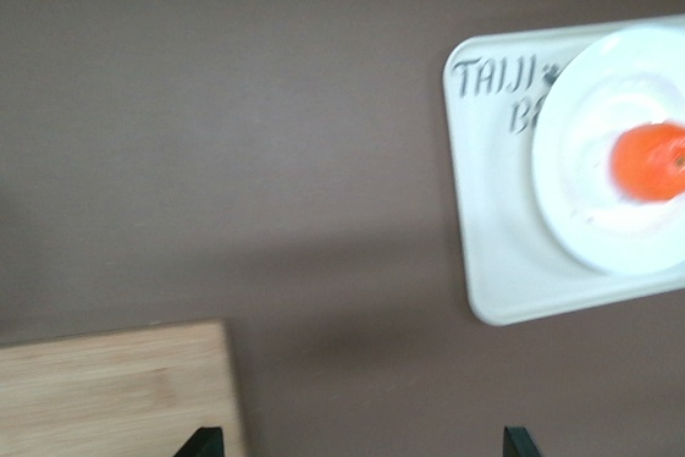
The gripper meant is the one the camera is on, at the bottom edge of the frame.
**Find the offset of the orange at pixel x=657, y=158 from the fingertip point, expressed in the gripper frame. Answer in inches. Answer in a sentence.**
Shift 9.9 inches right, 5.1 inches up and 11.1 inches forward.

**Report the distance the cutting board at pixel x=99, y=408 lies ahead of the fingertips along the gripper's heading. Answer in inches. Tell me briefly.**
9.1 inches.

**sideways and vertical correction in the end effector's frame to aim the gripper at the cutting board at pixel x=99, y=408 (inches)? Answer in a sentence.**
The alignment correction needed for the cutting board at pixel x=99, y=408 in the gripper's own frame is 9.6 inches left and 3.4 inches down.

